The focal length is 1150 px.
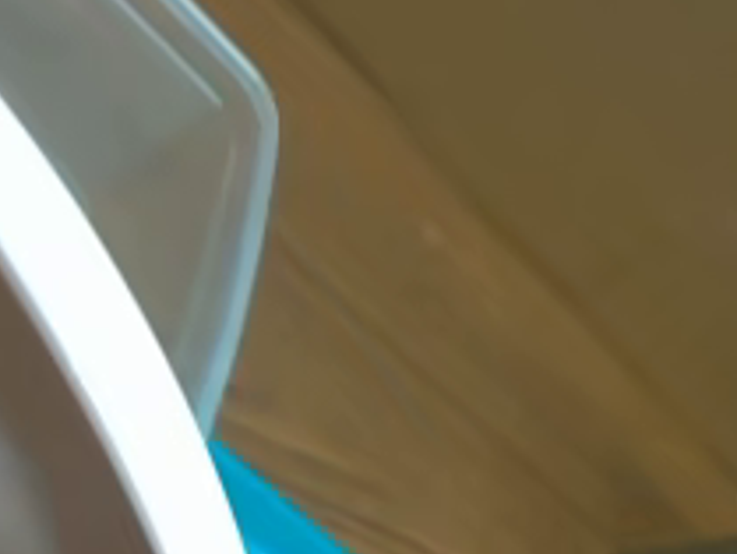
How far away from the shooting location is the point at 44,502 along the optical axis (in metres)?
0.090

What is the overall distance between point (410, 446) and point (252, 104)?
25.0 centimetres

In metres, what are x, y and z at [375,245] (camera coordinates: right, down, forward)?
(0.003, -0.016, 0.628)

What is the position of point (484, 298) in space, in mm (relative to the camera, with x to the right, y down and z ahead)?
(69, 14, 705)

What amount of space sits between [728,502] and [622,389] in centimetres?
16.9

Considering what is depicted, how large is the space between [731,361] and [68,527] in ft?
2.645

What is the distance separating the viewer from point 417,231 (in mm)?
670

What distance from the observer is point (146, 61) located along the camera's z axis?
0.381 metres

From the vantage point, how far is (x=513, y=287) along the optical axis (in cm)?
74.1

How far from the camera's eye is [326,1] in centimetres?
65.9

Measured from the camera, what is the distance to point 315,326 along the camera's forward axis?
55.2 centimetres

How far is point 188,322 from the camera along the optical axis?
33.1cm

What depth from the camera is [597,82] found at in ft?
2.234

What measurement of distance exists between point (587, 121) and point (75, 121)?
0.377 metres

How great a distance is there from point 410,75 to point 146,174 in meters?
0.317

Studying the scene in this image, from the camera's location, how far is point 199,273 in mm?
346

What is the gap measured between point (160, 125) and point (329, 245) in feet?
0.653

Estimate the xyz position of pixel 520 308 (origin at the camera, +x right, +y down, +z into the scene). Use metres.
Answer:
(0.095, 0.022, 0.739)
